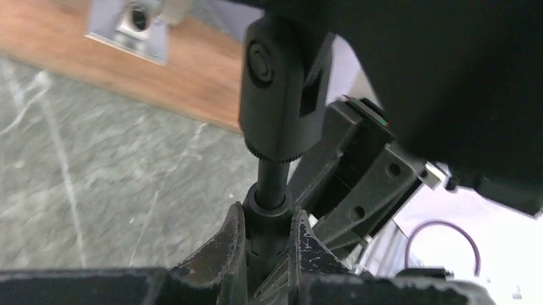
Relative to the gripper, the brown wooden board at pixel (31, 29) is on the left.
The off-center distance of the small metal bracket at pixel (128, 27) from the gripper centerline is 204 mm left.
In this image, the depth of the brown wooden board is roughly 339 mm.
For the fingertips to be even with the small metal bracket at pixel (128, 27), the arm must advance 323 mm.
